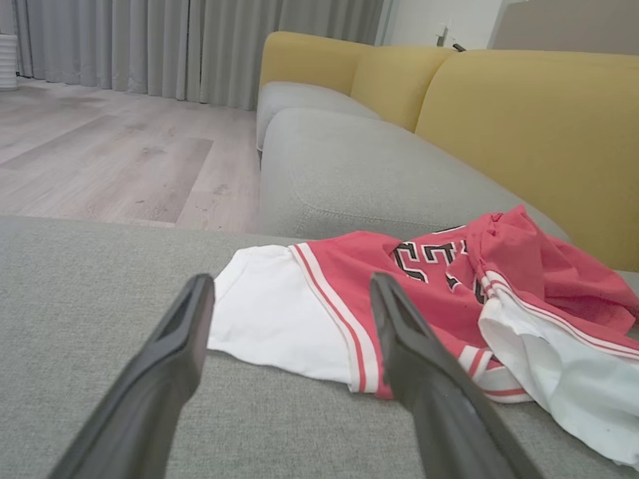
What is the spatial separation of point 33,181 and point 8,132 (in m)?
0.69

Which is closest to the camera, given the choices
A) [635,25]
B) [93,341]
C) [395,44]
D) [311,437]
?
[311,437]

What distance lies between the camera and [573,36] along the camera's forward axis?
1.35m

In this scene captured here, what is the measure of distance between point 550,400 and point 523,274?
0.12 m

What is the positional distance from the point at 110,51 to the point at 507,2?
9.782 ft

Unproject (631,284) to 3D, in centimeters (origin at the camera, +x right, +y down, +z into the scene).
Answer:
(37.8, 5.5, 48.9)

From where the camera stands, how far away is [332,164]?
81.2 centimetres

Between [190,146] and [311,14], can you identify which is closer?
[190,146]

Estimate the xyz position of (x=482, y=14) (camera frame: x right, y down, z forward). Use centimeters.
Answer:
(75.5, -104.3, 187.9)

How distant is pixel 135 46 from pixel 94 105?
2.957ft

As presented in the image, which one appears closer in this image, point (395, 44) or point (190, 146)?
point (190, 146)

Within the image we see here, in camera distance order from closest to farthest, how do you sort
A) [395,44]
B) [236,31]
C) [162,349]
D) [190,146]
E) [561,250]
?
[162,349] < [561,250] < [190,146] < [395,44] < [236,31]

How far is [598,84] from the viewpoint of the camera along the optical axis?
83.8cm

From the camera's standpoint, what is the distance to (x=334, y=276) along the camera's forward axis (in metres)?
0.33

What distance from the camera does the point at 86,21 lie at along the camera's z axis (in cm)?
304.8

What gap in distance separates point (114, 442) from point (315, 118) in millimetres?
1312

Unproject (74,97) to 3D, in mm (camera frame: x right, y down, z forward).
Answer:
(-1773, -1034, 2711)

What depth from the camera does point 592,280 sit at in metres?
0.36

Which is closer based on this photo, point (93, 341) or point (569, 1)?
point (93, 341)

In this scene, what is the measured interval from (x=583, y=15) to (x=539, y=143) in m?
0.70

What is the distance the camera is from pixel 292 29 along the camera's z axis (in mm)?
3355

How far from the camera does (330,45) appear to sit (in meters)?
2.71

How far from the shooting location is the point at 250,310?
10.74 inches
